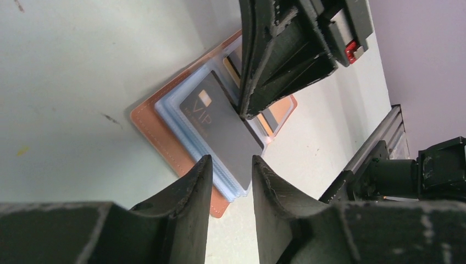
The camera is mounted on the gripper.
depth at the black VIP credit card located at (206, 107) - 17.2cm
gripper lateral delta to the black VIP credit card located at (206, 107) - left: 1.9cm
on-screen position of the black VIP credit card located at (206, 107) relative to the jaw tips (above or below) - above
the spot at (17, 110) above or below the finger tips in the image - above
